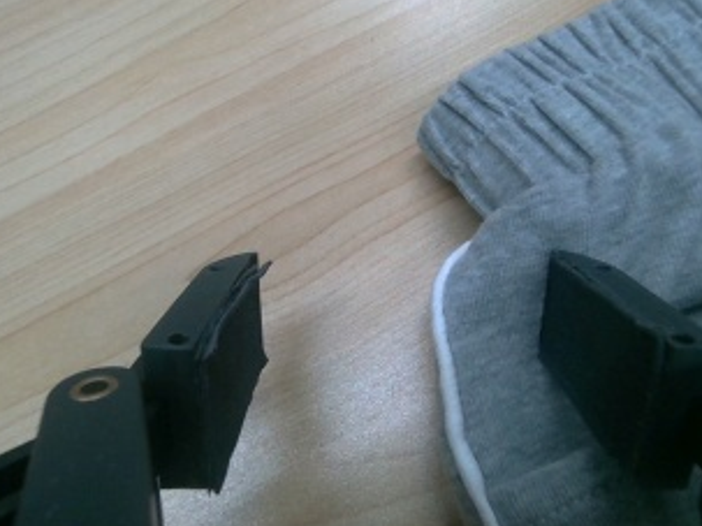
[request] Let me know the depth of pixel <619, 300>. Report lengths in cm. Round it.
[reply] 7 cm
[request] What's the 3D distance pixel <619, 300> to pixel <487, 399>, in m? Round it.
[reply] 0.03 m
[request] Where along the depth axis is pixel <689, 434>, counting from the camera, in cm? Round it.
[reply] 7 cm
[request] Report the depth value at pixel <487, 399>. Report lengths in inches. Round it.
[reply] 4 in
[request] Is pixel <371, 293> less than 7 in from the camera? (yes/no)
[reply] Yes
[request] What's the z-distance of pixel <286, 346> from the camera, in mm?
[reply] 121 mm
